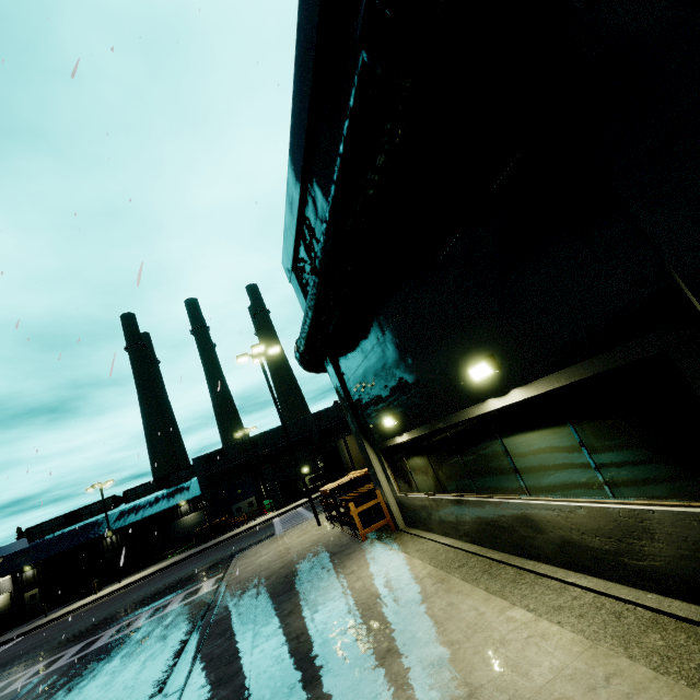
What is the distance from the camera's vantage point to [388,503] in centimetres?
1141

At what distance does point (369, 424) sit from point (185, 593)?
13755 mm

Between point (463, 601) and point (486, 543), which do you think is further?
point (486, 543)

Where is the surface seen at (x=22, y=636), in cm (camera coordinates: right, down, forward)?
(-2612, 2280, 2791)

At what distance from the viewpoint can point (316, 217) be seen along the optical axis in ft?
33.4

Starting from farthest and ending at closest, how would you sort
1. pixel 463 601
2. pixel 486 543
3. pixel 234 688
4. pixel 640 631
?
pixel 486 543
pixel 234 688
pixel 463 601
pixel 640 631

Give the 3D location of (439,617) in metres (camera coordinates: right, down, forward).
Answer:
(1.33, 4.00, 5.23)

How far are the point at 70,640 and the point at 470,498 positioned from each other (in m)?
22.8

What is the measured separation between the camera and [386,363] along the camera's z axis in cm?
880

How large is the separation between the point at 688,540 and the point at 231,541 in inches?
1349

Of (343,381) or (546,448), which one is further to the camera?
(343,381)

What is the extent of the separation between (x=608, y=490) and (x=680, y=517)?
2.54 ft

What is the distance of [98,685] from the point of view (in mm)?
9484

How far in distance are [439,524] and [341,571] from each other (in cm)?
289

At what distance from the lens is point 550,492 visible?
5180 mm

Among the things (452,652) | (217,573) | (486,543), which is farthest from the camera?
(217,573)

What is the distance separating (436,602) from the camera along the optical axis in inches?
224

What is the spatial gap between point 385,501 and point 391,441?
9.33ft

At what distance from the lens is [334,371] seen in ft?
41.4

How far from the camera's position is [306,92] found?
7738 mm

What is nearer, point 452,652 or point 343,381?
point 452,652

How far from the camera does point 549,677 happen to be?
342 cm

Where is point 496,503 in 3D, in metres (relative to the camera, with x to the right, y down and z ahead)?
(2.63, 2.77, 6.31)
